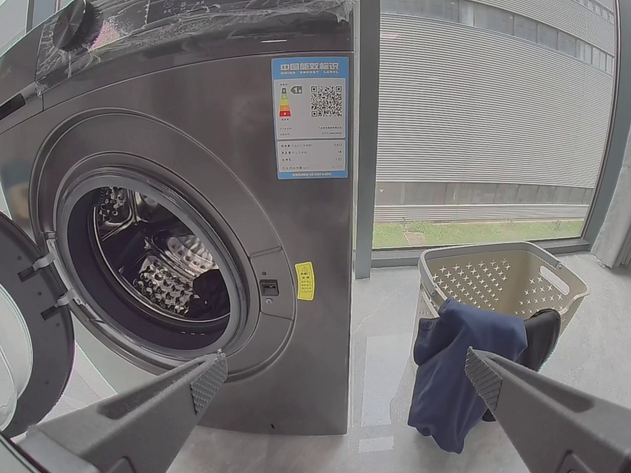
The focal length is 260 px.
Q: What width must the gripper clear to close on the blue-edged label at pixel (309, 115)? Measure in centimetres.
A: I'd say 6.6 cm.
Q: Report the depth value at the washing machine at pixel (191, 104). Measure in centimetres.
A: Close to 20.2 cm.
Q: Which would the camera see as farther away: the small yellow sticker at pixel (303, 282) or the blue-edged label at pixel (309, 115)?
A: I think the small yellow sticker.
